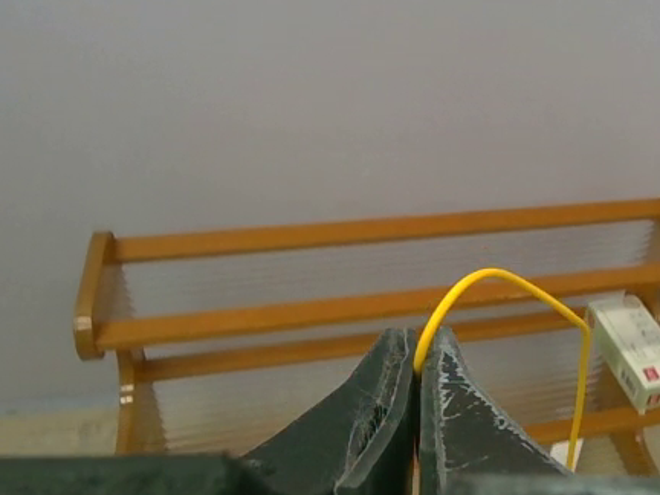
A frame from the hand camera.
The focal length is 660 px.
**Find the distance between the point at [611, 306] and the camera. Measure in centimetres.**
Approximately 60.6 centimetres.

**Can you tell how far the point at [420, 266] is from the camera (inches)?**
Approximately 23.4 inches.

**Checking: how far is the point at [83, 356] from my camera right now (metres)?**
Approximately 0.445 metres.

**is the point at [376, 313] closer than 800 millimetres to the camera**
Yes.

